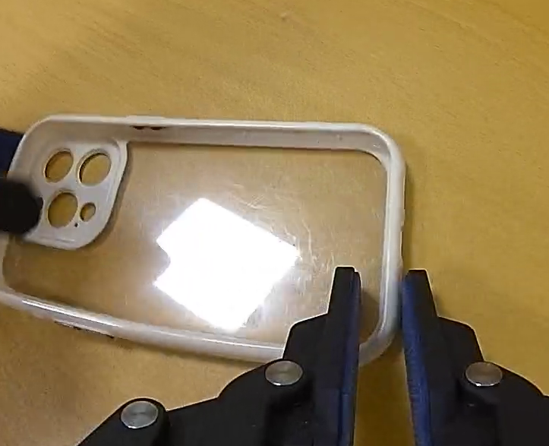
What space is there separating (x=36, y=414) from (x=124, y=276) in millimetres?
59

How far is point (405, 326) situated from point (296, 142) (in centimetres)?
7.2

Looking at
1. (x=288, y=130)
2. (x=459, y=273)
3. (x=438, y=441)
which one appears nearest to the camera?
(x=438, y=441)

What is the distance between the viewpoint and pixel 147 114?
0.169 m

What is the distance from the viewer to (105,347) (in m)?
0.136

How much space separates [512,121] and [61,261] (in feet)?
0.532

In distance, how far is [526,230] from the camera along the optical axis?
124 mm

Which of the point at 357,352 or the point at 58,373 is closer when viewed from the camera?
the point at 357,352

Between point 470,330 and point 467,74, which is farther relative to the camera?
point 467,74

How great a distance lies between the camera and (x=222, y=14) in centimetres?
18.5

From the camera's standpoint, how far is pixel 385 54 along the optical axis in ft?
0.523

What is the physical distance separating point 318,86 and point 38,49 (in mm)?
148

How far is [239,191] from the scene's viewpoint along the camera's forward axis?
149 millimetres

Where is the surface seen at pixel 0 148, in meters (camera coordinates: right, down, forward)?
(-0.115, -0.025, 0.167)

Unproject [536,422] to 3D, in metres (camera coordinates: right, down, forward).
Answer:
(0.040, 0.034, 0.063)

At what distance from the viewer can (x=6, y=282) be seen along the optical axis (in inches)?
6.05

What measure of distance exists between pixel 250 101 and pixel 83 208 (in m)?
0.072

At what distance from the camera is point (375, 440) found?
0.369 ft

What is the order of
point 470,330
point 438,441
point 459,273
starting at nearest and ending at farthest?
point 438,441 < point 470,330 < point 459,273

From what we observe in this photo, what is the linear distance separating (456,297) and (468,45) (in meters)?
0.096

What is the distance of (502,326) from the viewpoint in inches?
4.55

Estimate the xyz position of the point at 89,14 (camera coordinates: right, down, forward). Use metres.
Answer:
(-0.098, -0.098, 0.205)

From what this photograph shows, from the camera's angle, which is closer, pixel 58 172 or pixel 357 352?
pixel 357 352
